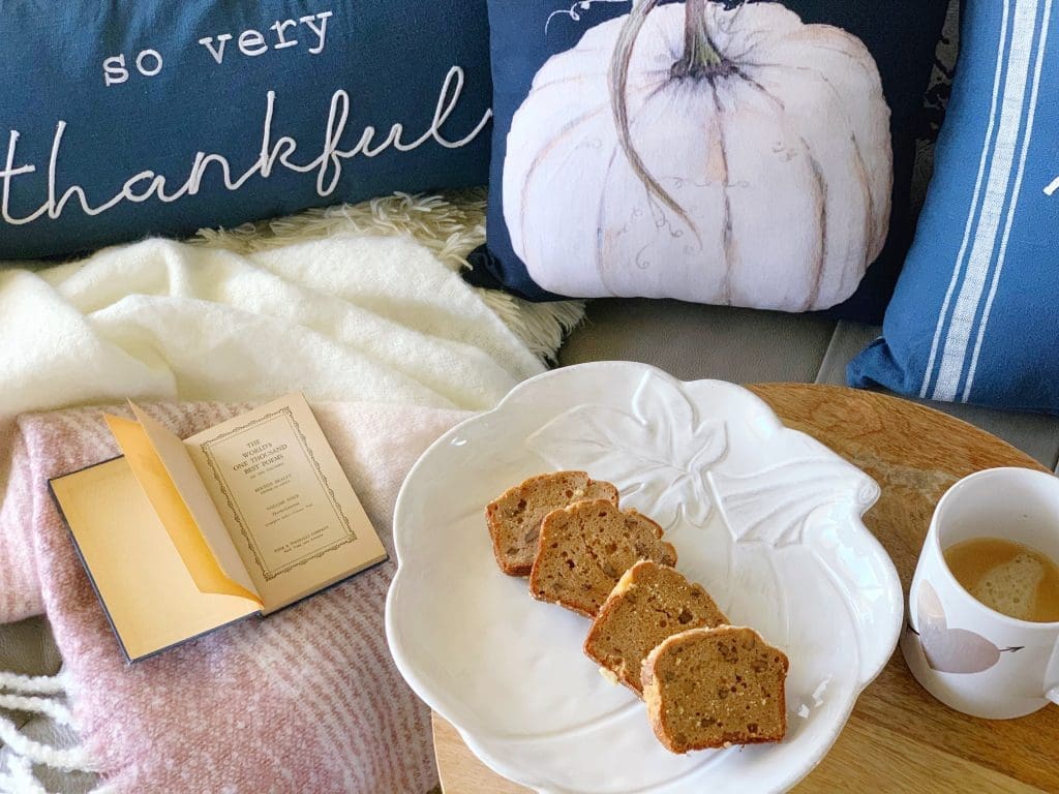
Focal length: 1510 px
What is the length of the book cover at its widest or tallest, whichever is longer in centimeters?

19.5 centimetres

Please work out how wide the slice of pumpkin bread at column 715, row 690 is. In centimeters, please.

7.9 centimetres

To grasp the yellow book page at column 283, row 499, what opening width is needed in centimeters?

9.2 centimetres

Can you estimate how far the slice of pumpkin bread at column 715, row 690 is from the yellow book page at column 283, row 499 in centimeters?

35.9 centimetres

